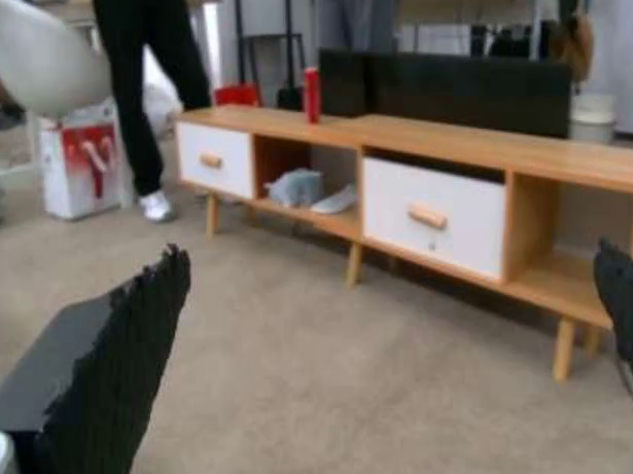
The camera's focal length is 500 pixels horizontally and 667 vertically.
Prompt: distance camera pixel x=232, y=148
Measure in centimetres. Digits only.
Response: 178.5

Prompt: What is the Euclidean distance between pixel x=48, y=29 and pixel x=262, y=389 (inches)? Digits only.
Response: 75.1

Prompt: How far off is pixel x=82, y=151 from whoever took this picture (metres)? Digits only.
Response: 2.172

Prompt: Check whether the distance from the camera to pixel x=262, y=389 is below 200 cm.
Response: Yes

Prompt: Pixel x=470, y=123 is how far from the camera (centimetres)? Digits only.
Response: 146.6

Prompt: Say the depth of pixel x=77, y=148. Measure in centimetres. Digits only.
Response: 215.7

